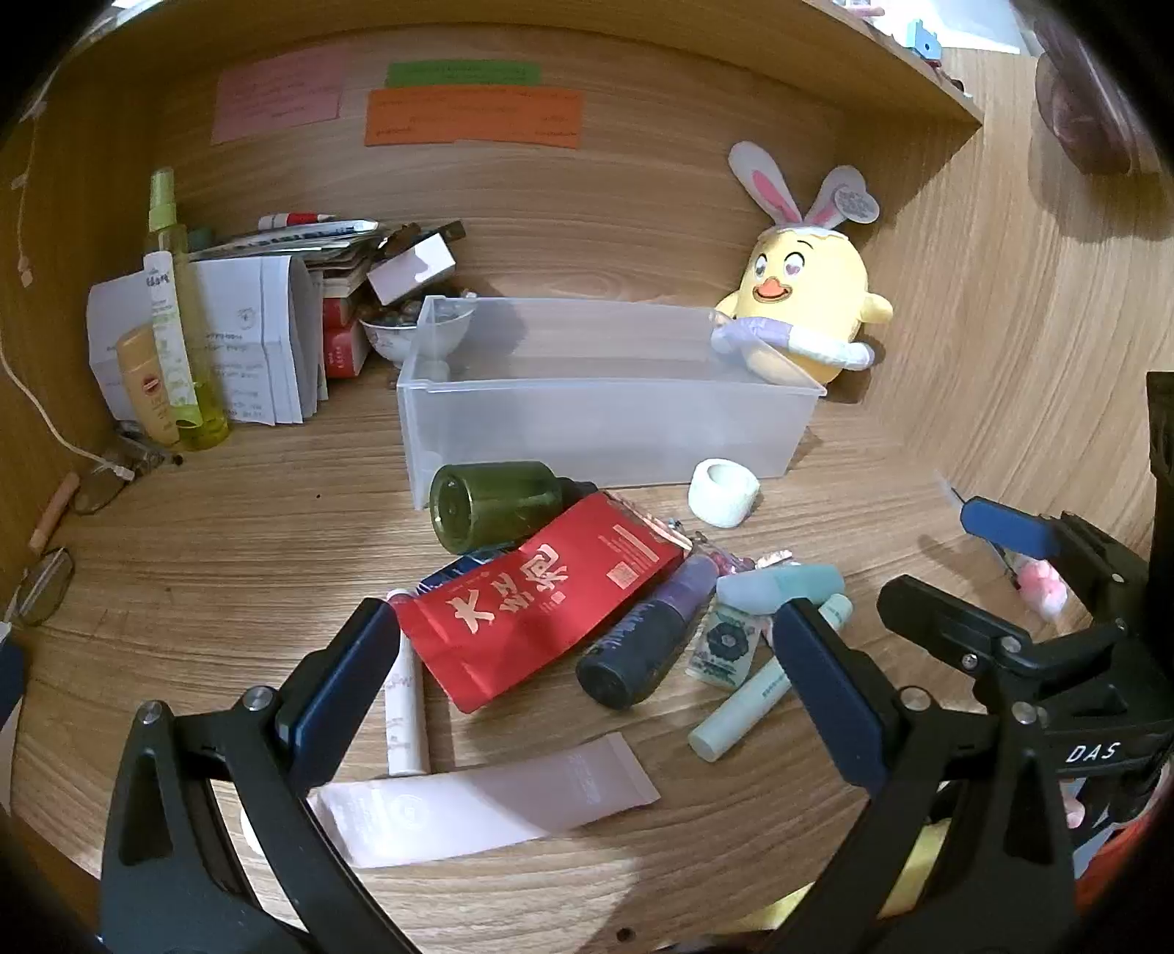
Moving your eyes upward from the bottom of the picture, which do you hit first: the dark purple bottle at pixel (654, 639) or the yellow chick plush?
the dark purple bottle
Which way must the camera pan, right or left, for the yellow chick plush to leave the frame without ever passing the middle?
left
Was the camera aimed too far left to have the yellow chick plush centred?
yes
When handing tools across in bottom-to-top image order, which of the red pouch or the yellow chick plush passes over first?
the red pouch
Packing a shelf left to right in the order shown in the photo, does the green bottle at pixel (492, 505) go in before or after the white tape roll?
before
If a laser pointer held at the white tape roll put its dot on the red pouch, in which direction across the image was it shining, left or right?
left
